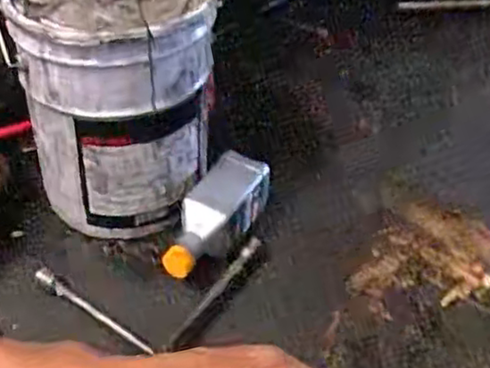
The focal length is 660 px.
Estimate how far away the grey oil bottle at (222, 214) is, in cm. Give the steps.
Opposite edges: (263, 162), (166, 272)
Physical size ≈ 22.0 cm
Apparent size = √((263 - 166)² + (272 - 162)²) = 147 px
Distance = focal length · physical size / apparent size = 660 · 22.0 / 147 = 98.8 cm
